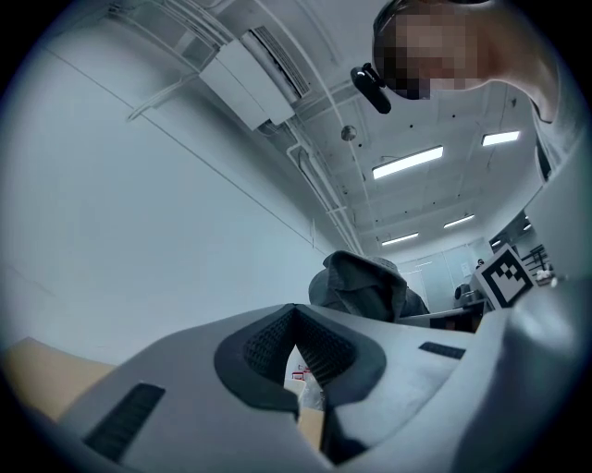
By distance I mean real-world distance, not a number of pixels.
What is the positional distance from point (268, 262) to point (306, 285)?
0.822 metres

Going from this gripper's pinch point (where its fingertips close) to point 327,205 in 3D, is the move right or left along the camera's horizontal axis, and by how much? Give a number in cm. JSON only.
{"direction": "right", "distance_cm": 56.4}

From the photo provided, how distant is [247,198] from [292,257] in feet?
3.003

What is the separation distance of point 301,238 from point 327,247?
1.275m

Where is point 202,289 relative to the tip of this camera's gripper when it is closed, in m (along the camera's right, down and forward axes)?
(-0.591, 0.284, 0.638)

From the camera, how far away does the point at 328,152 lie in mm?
2451

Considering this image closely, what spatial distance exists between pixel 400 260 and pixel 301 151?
552.8 centimetres

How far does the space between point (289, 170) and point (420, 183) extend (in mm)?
3524

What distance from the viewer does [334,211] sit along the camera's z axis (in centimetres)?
250.9

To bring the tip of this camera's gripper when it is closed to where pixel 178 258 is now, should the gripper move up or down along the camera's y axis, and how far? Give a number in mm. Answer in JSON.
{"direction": "down", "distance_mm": 77}

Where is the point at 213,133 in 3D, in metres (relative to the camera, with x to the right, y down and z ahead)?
(-0.822, -1.025, 1.092)

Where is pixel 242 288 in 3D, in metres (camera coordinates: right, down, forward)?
(-0.413, 0.415, 1.019)

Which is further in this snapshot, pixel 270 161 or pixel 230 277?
pixel 270 161

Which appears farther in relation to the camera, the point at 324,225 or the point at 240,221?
the point at 324,225

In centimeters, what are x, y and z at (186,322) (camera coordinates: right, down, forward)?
(-61.9, 49.5, 59.7)

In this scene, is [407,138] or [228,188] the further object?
[407,138]

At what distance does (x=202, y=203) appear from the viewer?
0.886 meters

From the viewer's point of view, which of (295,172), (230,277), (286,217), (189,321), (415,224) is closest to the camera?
(189,321)

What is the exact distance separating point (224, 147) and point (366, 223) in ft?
16.100

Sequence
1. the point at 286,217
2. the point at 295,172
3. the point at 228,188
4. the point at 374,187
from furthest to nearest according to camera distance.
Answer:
the point at 374,187 → the point at 295,172 → the point at 286,217 → the point at 228,188

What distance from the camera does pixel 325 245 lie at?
304.6 cm

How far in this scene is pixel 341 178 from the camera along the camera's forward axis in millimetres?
3102

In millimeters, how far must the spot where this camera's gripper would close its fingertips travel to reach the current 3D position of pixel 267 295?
1256

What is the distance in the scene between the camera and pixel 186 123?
0.828 meters

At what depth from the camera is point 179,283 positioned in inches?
25.26

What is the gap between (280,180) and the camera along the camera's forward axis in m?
2.071

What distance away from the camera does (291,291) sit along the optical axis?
1.573 meters
